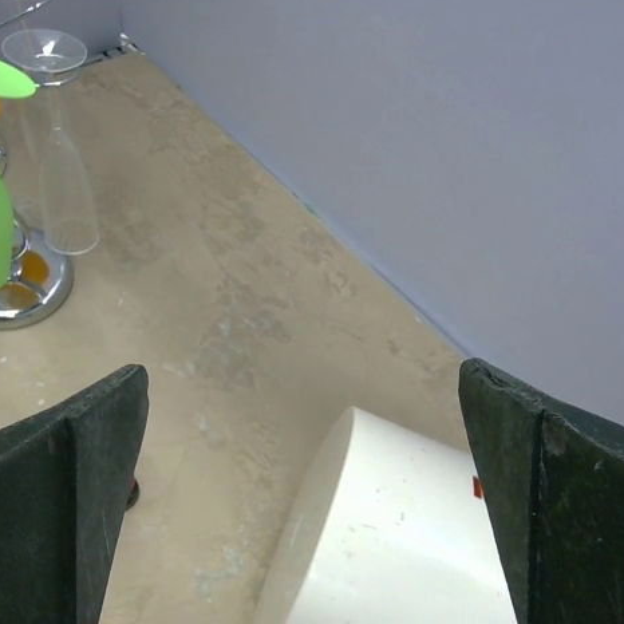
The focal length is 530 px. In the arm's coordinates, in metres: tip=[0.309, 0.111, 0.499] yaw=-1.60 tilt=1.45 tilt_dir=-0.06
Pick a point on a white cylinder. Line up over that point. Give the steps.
White cylinder: pixel (386, 542)
Going straight down, the gripper lands at: (195, 561)
Error right in the picture: about 0.117 m
Error up in the picture: about -0.012 m (measured parallel to the ground, though from here the point appears above the landing spot)
Picture right, in the arm's axes = (cos(yaw), sin(yaw)) = (cos(-1.60), sin(-1.60)) = (-0.029, -1.000)
Picture up, in the arm's axes = (-sin(yaw), cos(yaw)) = (1.000, -0.029)
Move = error right * picture right + error up * picture up = 0.117 * (-0.029, -1.000) + (-0.012) * (1.000, -0.029) = (-0.015, -0.117) m
Target = tip + move = (0.309, 0.111) + (-0.015, -0.117) = (0.294, -0.006) m
Length of the move = sqrt((-0.015)^2 + (-0.117)^2) = 0.118 m
Already lined up (within 0.02 m)? 0.118 >= 0.02, so no
